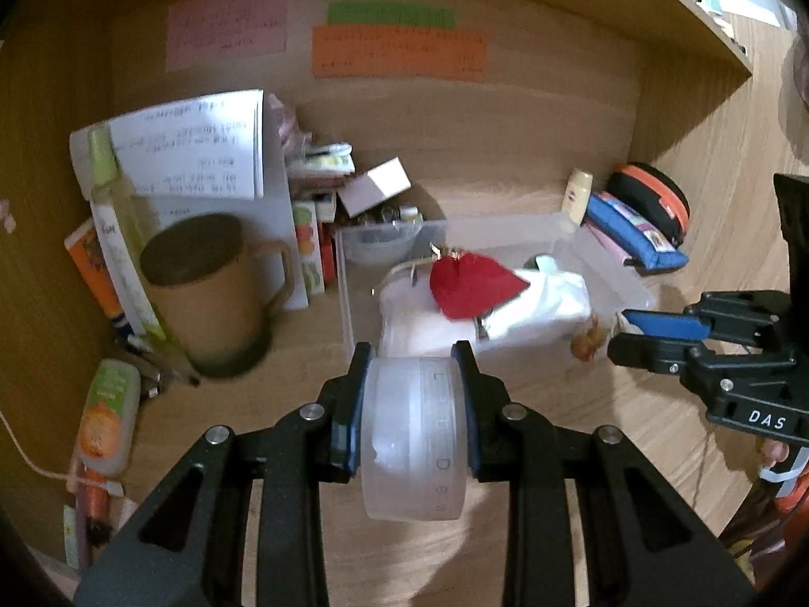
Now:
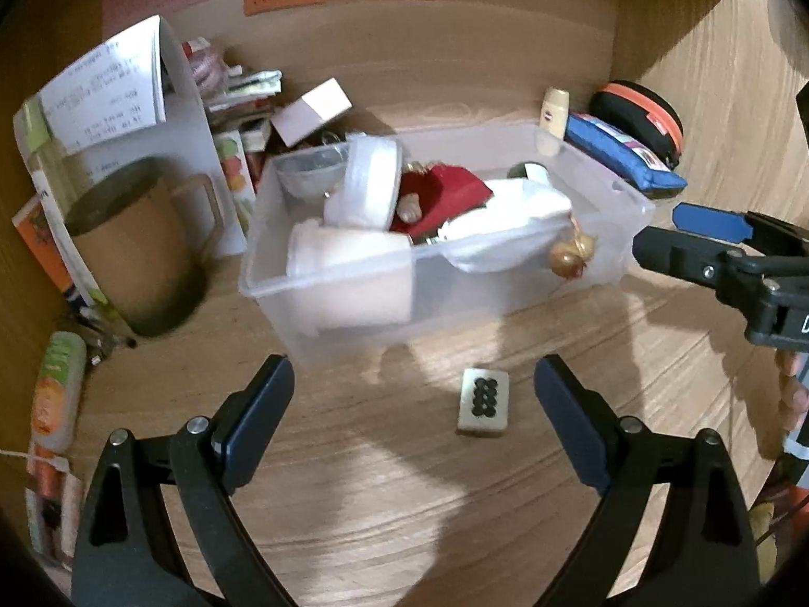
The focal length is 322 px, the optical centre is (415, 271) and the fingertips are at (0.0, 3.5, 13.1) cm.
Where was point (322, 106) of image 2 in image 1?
[385, 184]
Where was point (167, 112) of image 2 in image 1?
[264, 188]
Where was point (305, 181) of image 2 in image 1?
[366, 251]
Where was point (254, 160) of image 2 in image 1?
[321, 228]
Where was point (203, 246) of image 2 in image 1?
[271, 302]
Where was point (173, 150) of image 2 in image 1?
[251, 212]
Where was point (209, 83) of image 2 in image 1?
[286, 148]
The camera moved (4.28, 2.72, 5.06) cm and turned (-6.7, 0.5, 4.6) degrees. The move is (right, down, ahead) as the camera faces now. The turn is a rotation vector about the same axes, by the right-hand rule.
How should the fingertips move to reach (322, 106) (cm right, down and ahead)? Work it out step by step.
Same point in image 1: (385, 184)
Lens distortion: too large to triangulate
Depth by eye ≈ 25.9 cm
Right of the camera ≈ -8.5 cm
Down from the camera ≈ -15.1 cm
From the fingertips = (right, down, depth) - fingertips = (-8.5, -15.1, 25.9) - (0.0, 3.5, 13.1) = (-8.5, -18.6, 12.8) cm
Between the fingers? no
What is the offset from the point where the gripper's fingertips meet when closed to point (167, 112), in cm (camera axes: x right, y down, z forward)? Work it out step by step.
Same point in image 1: (264, 188)
Lens distortion: too large to triangulate
Depth by eye ≈ 16.0 cm
Right of the camera ≈ -18.1 cm
Down from the camera ≈ -11.6 cm
From the fingertips = (right, down, depth) - fingertips = (-18.1, -11.6, 16.0) - (0.0, 3.5, 13.1) = (-18.1, -15.1, 2.9) cm
Between the fingers? no
